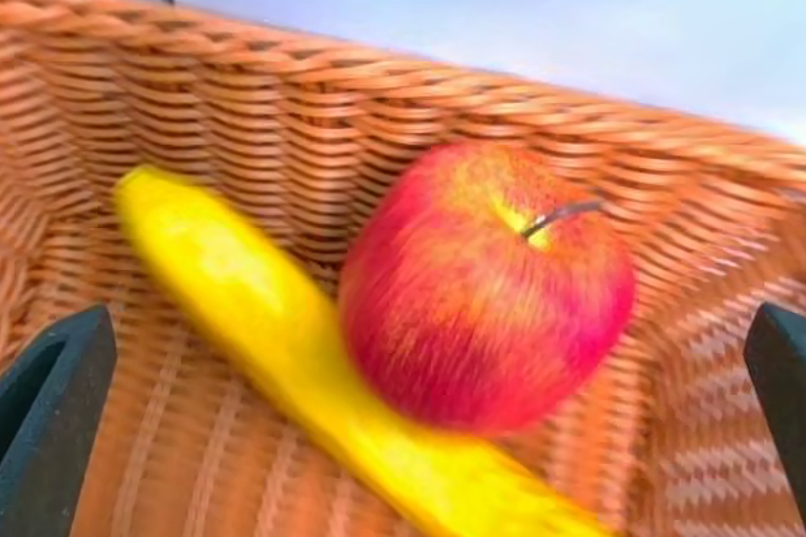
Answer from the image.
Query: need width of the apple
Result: Close to 7.5 cm.
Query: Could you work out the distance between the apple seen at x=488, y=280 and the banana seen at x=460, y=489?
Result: I'd say 6.8 cm.
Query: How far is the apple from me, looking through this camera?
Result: About 22.3 cm from the camera.
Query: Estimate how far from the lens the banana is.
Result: 25.5 cm or so.
